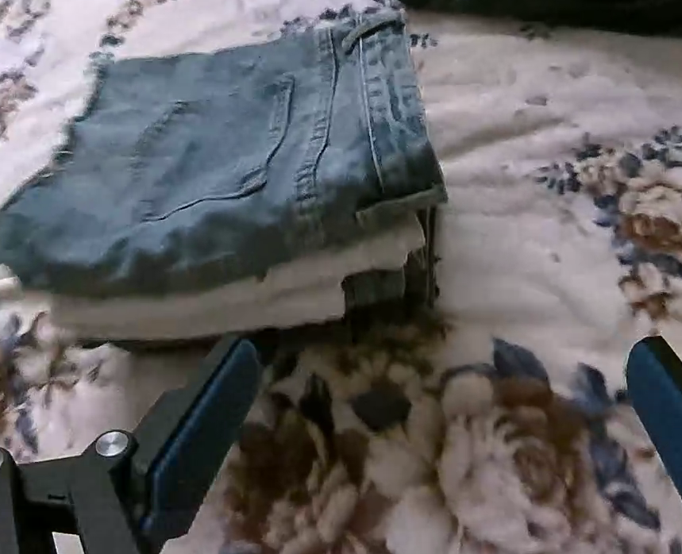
The point at (143, 236) or the point at (456, 340): which one is nearer the camera?
A) the point at (143, 236) B) the point at (456, 340)
Answer:
A
Give the depth of the point at (96, 213) relative to the camera.
A) 16 cm B) 33 cm
Answer:
B
How far from the camera would you say the point at (443, 195) is?
A) 28 cm B) 15 cm
Answer:
A
